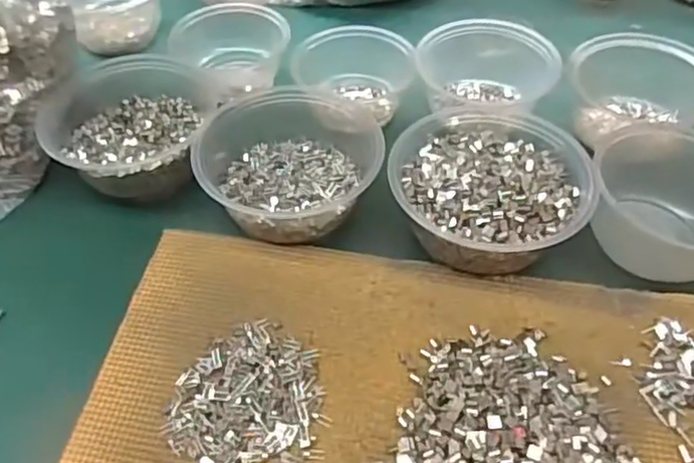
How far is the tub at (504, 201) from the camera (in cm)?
47.0
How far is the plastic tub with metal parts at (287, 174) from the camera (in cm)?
49.9
